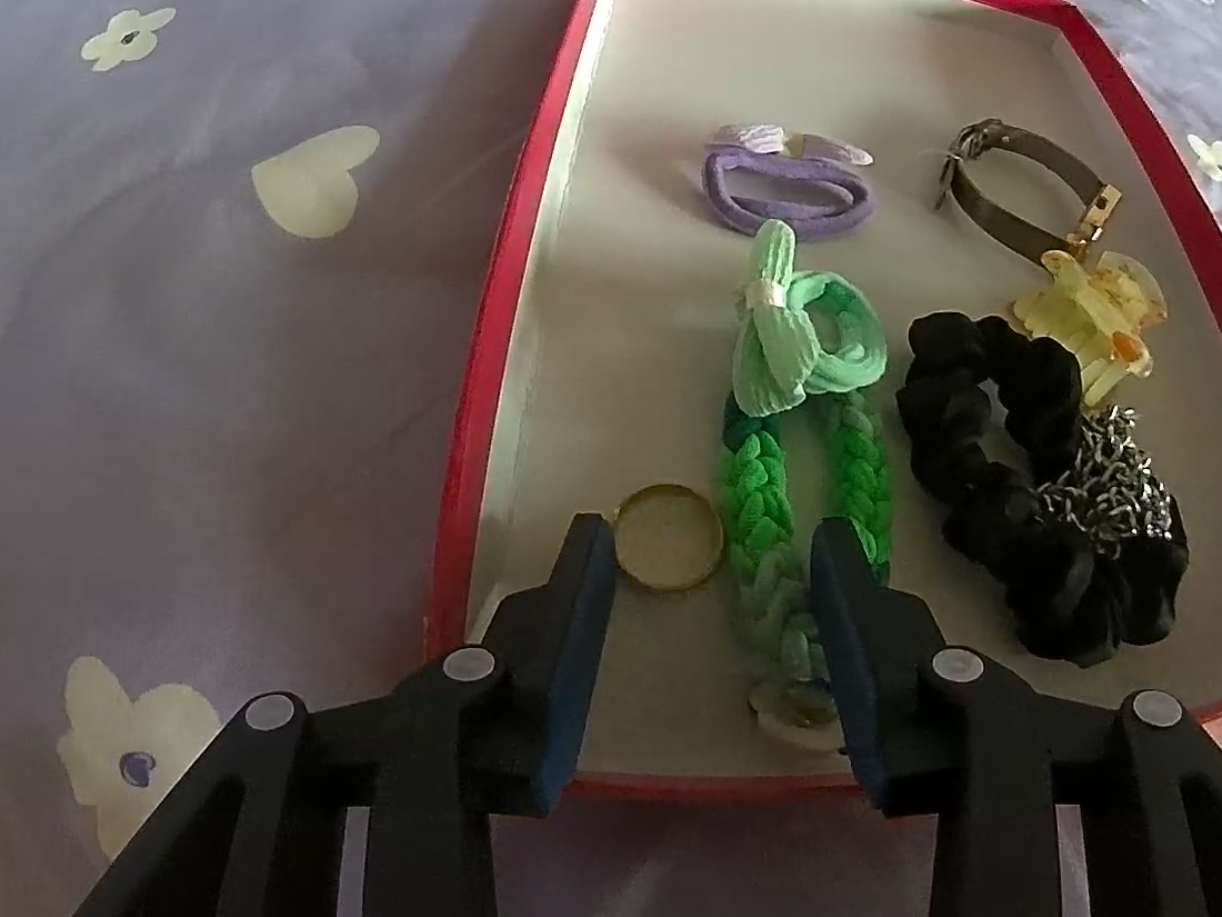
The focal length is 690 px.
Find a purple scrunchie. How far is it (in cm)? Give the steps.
Location: (844, 200)
Endpoints: (703, 185), (869, 209)
Span in pixels = sqrt((869 - 703)**2 + (209 - 185)**2) = 168 px
Physical span ~ 4.6 cm
Depth = focal length * physical span / span in pixels = 690 * 4.6 / 168 = 18.9 cm
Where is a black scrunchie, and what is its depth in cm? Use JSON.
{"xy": [1079, 601], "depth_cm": 11.7}
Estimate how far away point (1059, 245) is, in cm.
17.8
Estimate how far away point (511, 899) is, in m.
0.08
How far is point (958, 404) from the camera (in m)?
0.14
